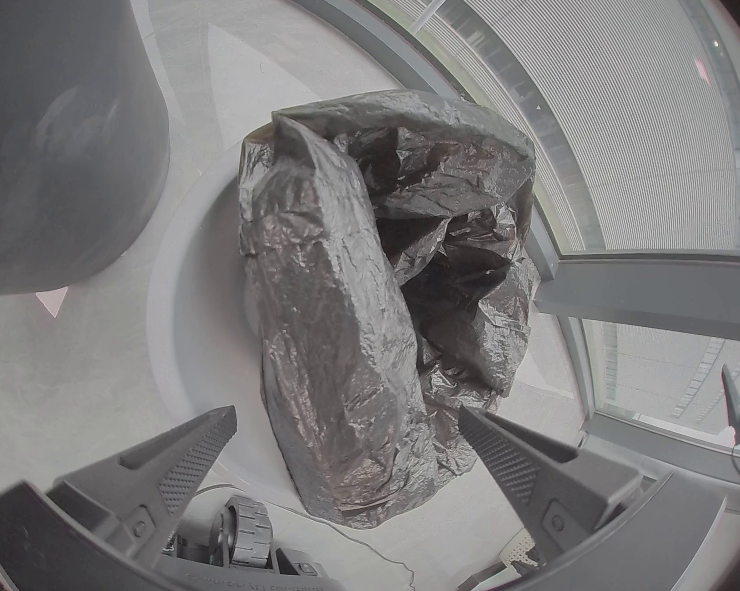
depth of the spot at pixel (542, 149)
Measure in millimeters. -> 396
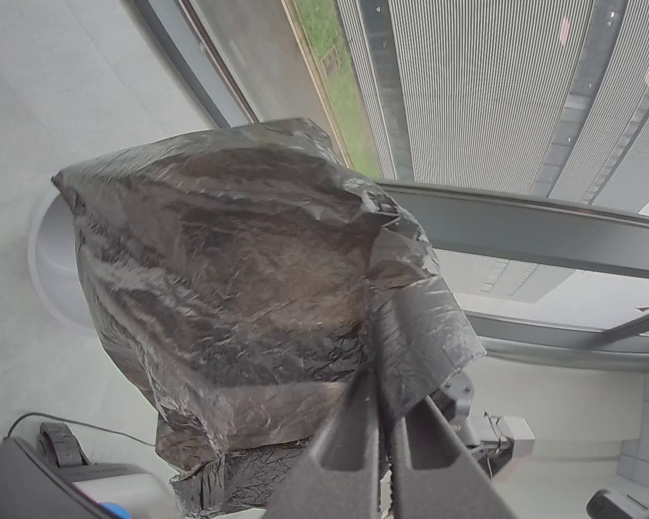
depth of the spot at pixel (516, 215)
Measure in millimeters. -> 583
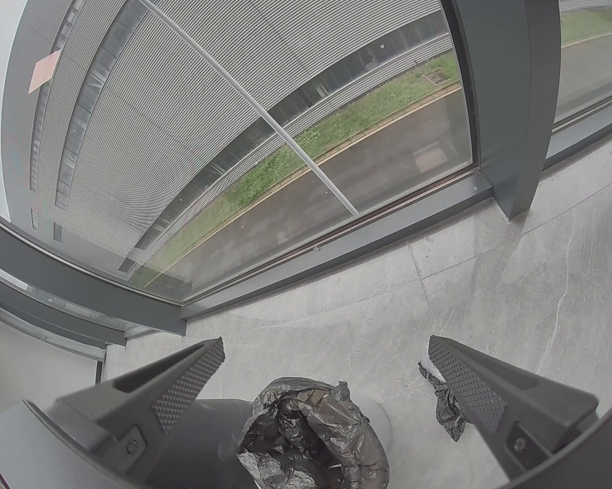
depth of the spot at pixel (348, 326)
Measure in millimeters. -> 559
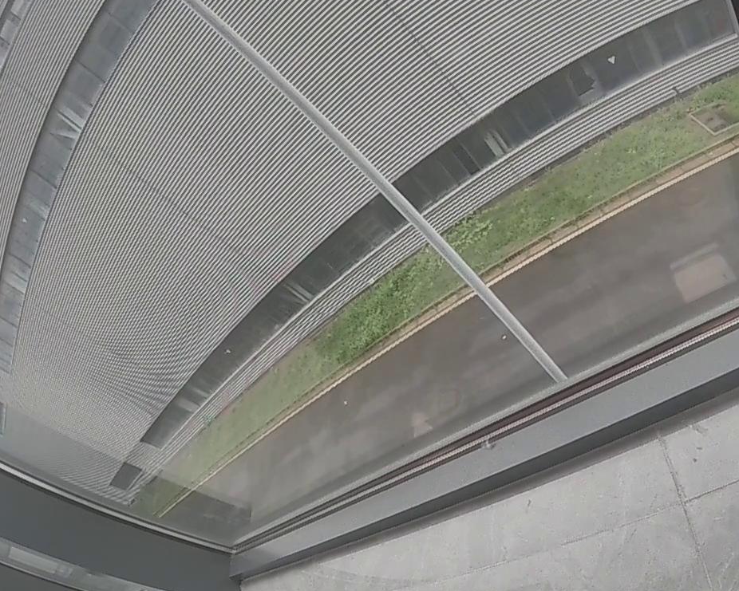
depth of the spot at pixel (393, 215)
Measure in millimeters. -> 429
